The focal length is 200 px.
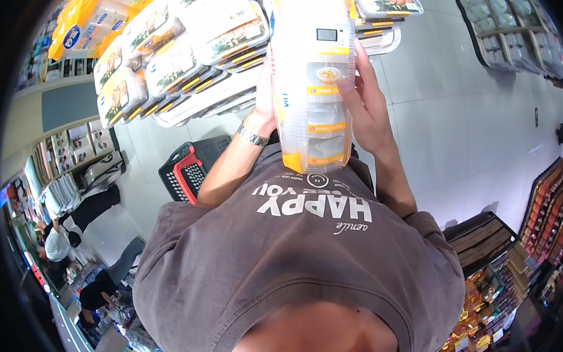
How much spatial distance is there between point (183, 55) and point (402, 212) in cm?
62.5

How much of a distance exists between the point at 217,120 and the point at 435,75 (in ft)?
6.43

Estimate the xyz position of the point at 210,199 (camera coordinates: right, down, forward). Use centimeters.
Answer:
(-14.6, 4.7, 37.6)

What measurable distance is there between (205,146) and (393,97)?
141.5 cm

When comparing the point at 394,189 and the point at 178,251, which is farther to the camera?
the point at 394,189

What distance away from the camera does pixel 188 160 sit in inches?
32.10

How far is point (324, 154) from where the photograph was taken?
26.5 centimetres

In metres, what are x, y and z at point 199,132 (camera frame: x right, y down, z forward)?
(-0.744, -0.394, 1.623)

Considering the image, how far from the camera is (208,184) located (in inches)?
14.94

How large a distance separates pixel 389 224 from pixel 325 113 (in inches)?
6.36

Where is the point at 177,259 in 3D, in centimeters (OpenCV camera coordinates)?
(-11.9, 9.1, 18.3)

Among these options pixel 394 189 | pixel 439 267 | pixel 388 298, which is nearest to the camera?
pixel 388 298

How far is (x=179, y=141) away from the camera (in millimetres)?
1707

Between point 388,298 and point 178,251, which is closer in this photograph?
point 388,298

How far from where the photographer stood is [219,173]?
0.37 m

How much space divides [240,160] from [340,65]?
0.774ft

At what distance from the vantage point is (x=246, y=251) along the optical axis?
0.18 m

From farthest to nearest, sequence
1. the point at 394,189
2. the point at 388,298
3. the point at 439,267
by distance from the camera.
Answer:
the point at 394,189 → the point at 439,267 → the point at 388,298

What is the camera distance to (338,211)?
0.23 metres

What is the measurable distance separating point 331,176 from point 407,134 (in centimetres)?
145.4

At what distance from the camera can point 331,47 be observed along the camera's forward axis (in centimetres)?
18.4

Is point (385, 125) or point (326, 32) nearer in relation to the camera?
point (326, 32)

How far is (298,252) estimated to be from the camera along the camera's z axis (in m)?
0.17
